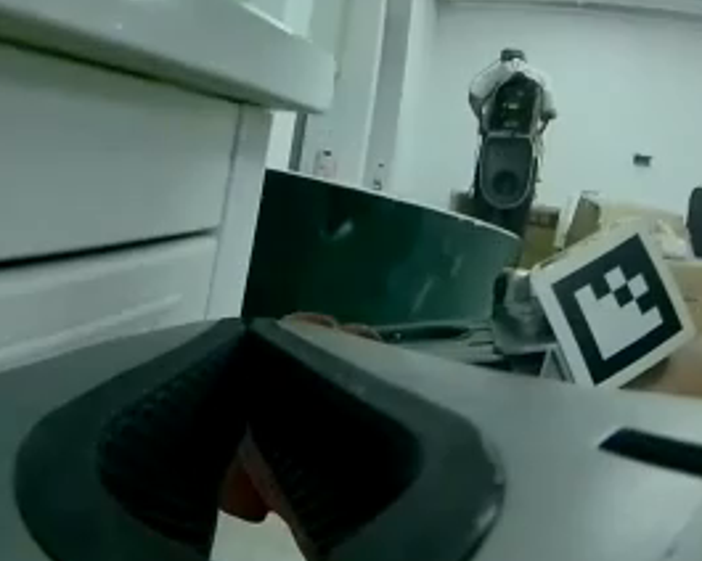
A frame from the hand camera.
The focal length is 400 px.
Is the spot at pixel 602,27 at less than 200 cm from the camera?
No
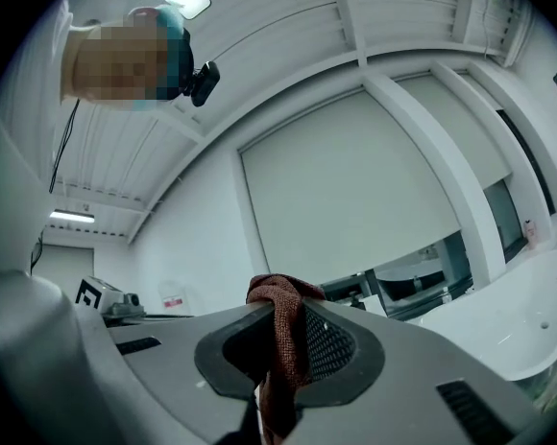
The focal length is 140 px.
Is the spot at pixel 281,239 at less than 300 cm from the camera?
Yes
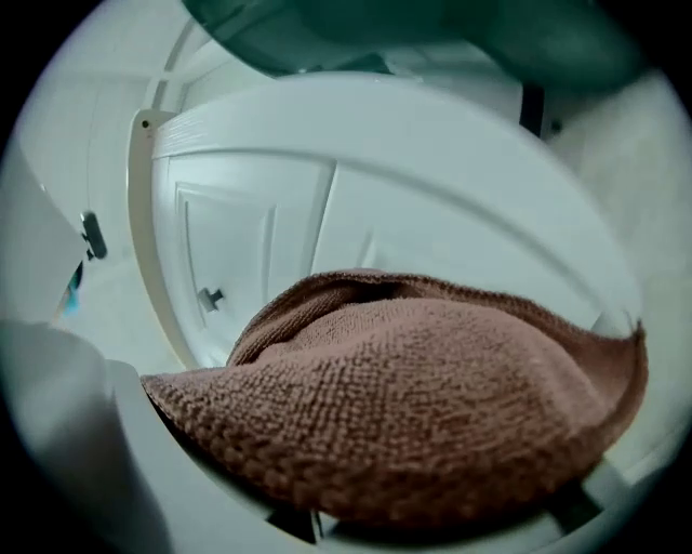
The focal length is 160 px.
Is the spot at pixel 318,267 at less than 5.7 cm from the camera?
No
